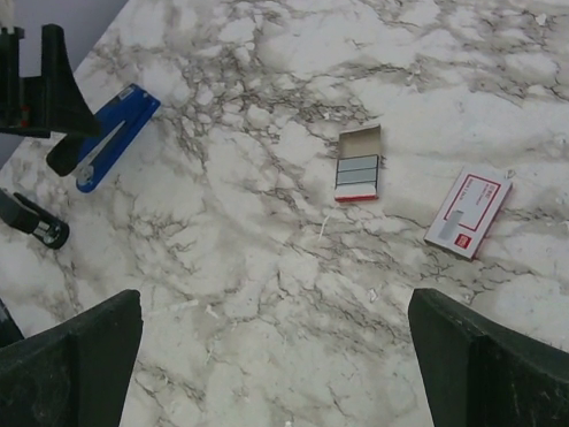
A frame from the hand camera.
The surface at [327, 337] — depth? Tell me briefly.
Close to 36.6 centimetres.

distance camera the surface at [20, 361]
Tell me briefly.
Looks like 8.6 centimetres.

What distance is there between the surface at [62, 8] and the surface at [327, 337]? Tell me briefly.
Somewhere around 65.0 centimetres.

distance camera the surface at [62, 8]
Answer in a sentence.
The depth is 70.7 centimetres.

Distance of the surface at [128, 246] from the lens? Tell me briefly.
Estimated at 51.4 centimetres.

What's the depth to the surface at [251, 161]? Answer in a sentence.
It's 48.0 centimetres away.

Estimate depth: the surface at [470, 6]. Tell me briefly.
Looks like 43.5 centimetres.

